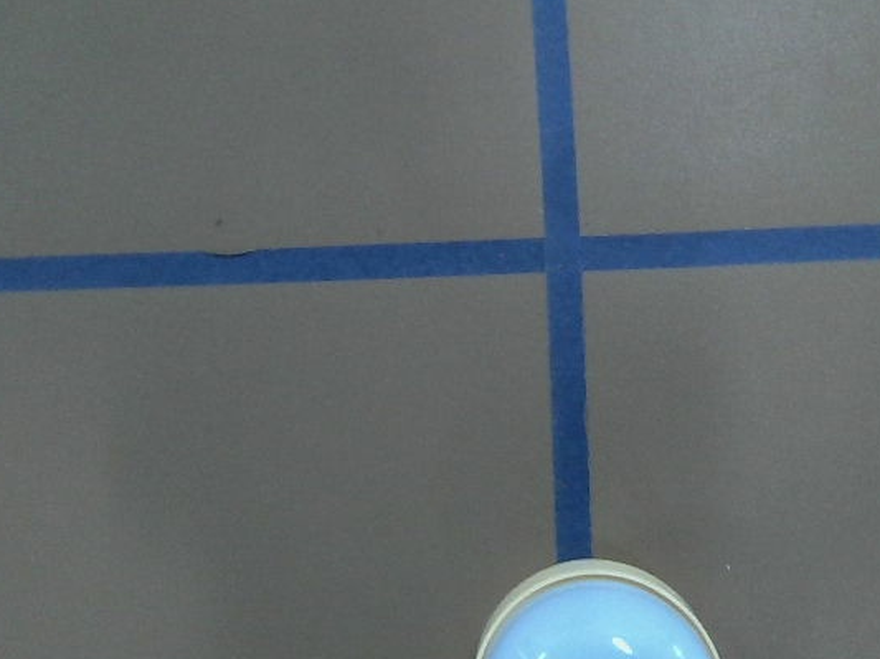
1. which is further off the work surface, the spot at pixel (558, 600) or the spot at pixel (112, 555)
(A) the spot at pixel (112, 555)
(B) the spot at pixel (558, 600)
(B)
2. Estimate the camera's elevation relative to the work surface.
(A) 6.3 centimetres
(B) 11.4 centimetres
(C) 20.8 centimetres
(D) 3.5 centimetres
(C)
